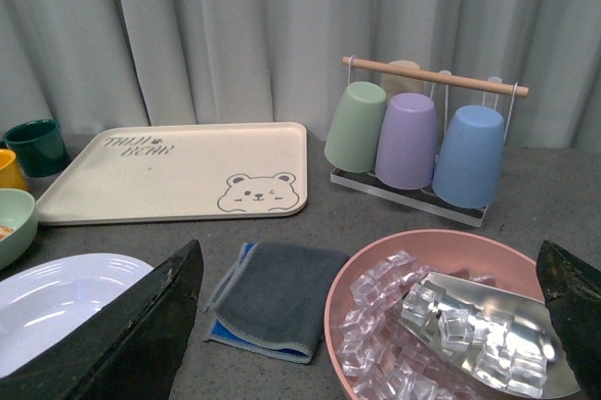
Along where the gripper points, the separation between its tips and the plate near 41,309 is 20.1 centimeters.
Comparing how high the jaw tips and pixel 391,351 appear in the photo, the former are higher.
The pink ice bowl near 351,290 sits 28.0 centimeters from the gripper's fingertips.
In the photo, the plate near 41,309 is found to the left of the gripper.
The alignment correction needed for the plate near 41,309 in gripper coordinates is 29.9 centimeters left and 26.7 centimeters down.
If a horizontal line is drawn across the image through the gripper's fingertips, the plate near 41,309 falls below it.
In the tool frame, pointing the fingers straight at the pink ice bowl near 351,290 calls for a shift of 1.3 centimeters right and 21.4 centimeters down.
